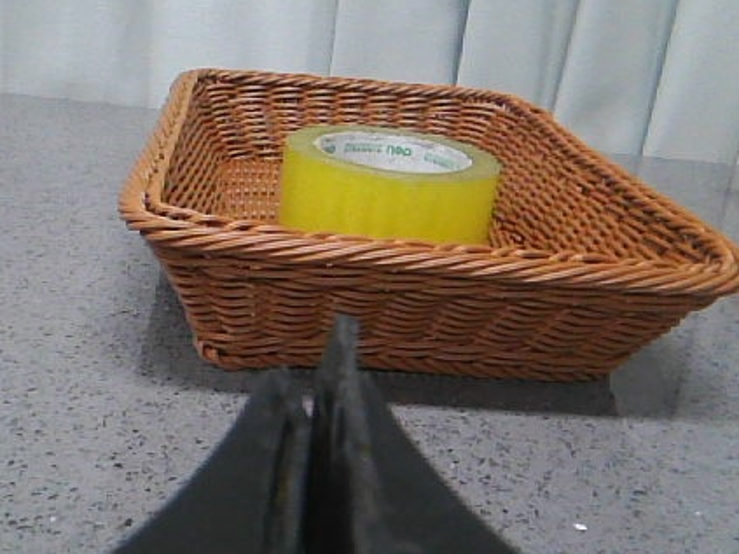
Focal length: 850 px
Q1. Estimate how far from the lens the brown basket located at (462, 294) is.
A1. About 31.1 cm from the camera.

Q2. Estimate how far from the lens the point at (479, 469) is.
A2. About 29.9 cm from the camera.

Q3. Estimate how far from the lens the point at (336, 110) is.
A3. About 60.0 cm from the camera.

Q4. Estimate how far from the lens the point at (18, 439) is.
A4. About 27.8 cm from the camera.

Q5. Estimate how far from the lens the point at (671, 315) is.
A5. About 33.0 cm from the camera.

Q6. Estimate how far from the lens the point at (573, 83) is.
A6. About 79.3 cm from the camera.

